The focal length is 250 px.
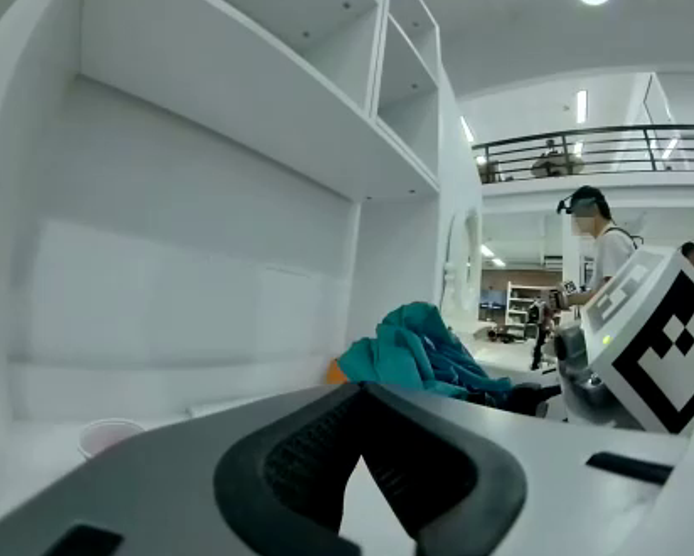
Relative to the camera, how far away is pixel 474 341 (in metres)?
1.322

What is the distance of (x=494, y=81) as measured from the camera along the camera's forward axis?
3615 mm

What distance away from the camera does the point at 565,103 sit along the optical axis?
10.944ft

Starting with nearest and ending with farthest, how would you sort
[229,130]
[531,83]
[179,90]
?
[179,90] → [229,130] → [531,83]

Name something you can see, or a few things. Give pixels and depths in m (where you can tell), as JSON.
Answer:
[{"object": "cup", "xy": [112, 435]}, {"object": "umbrella", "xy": [415, 351], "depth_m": 0.134}]

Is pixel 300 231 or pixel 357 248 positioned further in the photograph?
pixel 357 248

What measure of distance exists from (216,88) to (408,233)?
1.662 ft

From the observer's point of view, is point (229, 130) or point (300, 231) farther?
point (300, 231)

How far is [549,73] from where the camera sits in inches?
118.68

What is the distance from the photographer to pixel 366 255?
2.299 feet

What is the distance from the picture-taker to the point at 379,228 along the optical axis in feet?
2.233

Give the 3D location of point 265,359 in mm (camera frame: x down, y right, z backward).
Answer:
(176, -175, -527)

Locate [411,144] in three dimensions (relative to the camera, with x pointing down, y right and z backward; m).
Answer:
(-0.362, 0.174, -0.622)

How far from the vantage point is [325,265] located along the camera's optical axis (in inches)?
25.54

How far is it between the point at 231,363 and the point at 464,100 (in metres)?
5.839

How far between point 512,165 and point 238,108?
197.21 inches

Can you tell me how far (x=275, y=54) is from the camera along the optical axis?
0.230 meters

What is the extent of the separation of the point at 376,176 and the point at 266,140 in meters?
0.241
